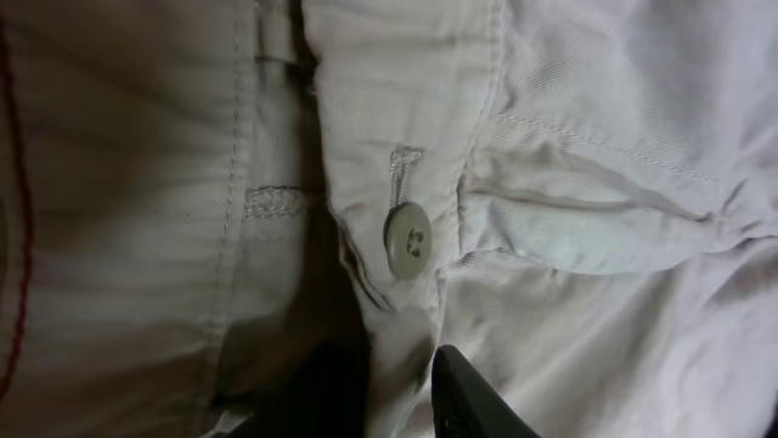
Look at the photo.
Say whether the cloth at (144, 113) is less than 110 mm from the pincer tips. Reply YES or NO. YES
